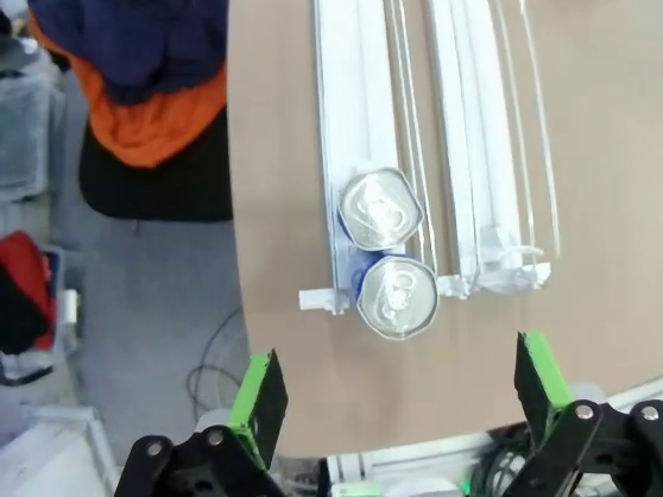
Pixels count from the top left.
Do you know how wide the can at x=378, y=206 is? 47 mm
